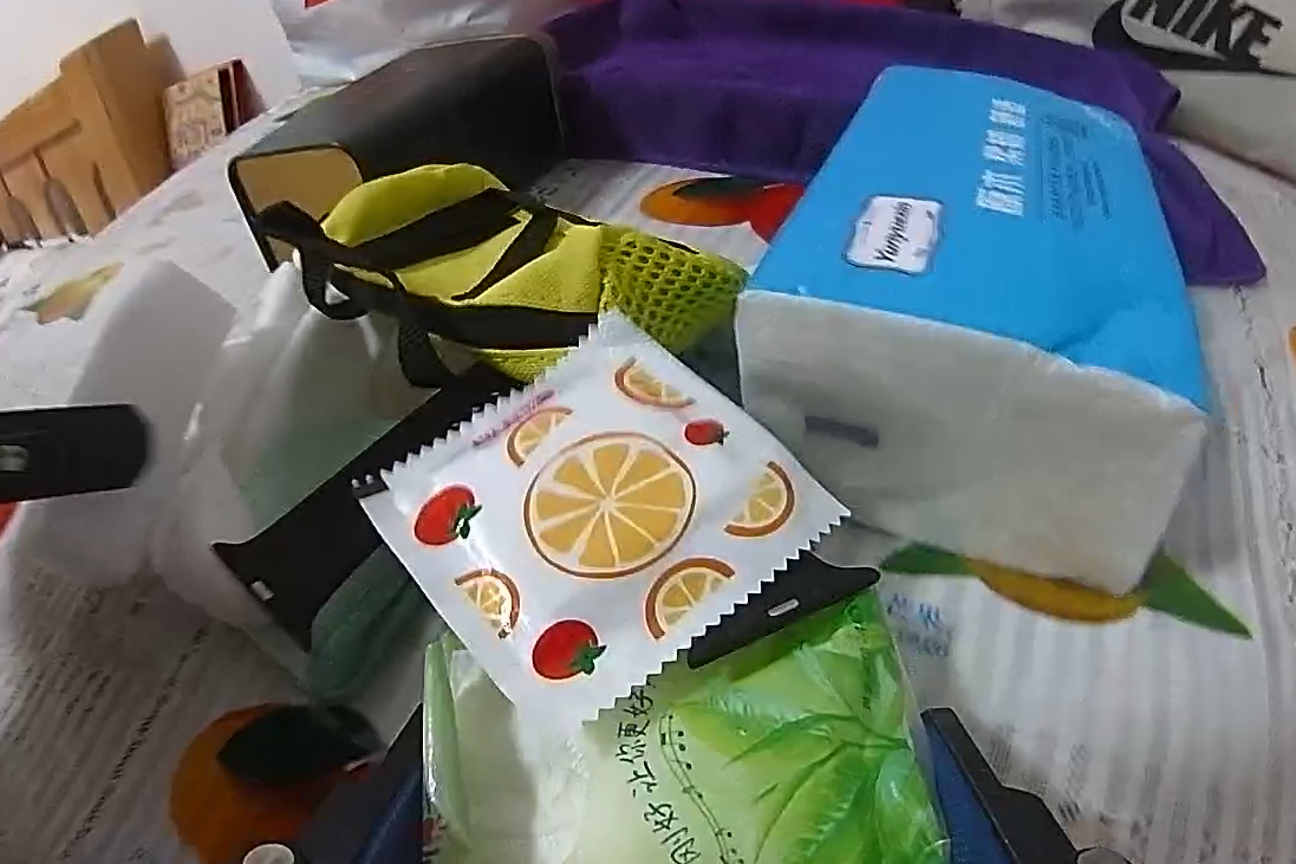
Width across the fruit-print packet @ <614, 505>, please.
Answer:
Approximately 2.4 inches
